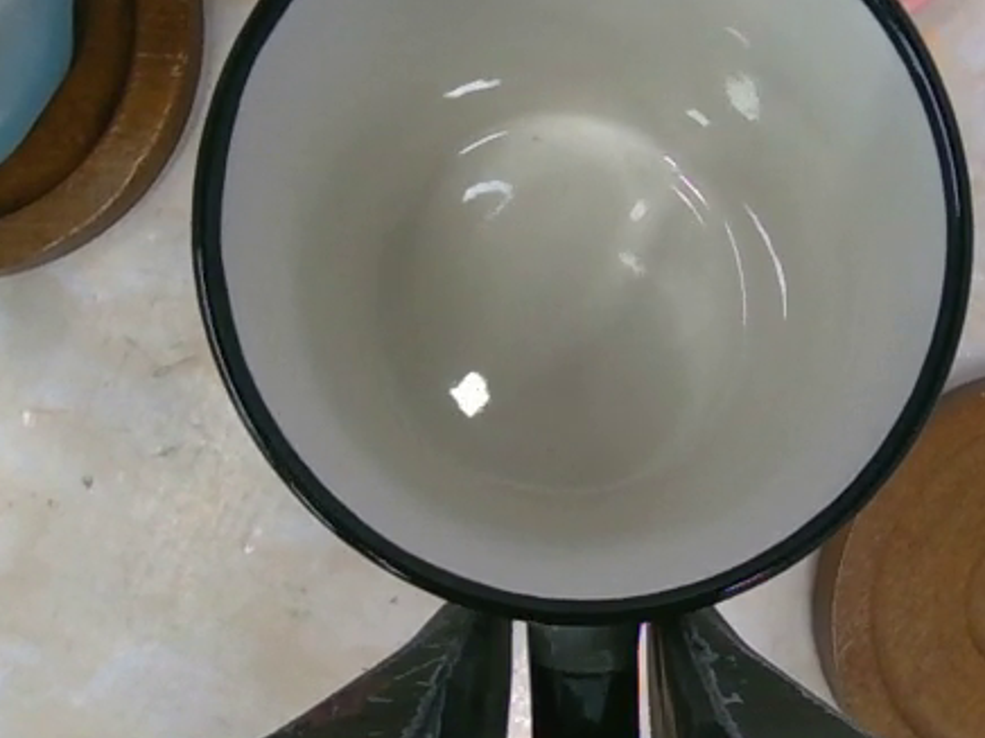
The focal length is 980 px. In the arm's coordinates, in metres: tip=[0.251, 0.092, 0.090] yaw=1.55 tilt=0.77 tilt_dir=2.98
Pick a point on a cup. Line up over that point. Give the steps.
Cup: at (579, 242)
Where the gripper would land: (580, 583)
Gap right in the picture ≈ 0.000 m
Gap up in the picture ≈ 0.051 m
Picture right, in the arm's axes = (cos(yaw), sin(yaw)) = (cos(1.55), sin(1.55)) = (0.021, 1.000)
Picture up, in the arm's axes = (-sin(yaw), cos(yaw)) = (-1.000, 0.021)
Move = gap right * picture right + gap up * picture up = 0.000 * (0.021, 1.000) + 0.051 * (-1.000, 0.021) = (-0.051, 0.001) m
Target = tip + move = (0.251, 0.092) + (-0.051, 0.001) = (0.200, 0.093) m
Length of the move = sqrt((-0.051)^2 + 0.001^2) = 0.051 m
Lined up already (within 0.02 m)? 0.051 >= 0.02, so no
